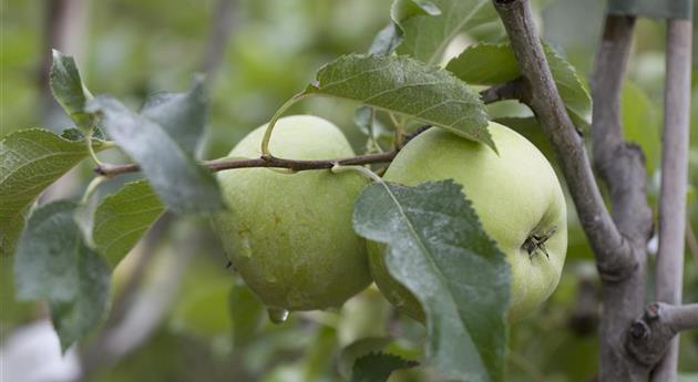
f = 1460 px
Input: How far back from the lens is the green apple at pixel x=496, y=204? No need to be exact.
Output: Around 24 in.
Input: Depth of the surface at x=455, y=165 from the viewer? No need to be exact.
Output: Around 25 in.
Input: Estimate the camera's range to the background leaf at pixel x=406, y=92. No need to be exact.
Output: Around 25 in.
Input: Report the depth value at the thin twig at pixel x=274, y=162. No need to be exact.
Output: Around 25 in.
Input: Find the distance between the surface at x=36, y=239 and the thin twig at pixel x=274, y=162. No need to be exact.
Output: Around 5 in.
Input: distance camera the surface at x=36, y=239
No need to be exact.
Output: Around 22 in.
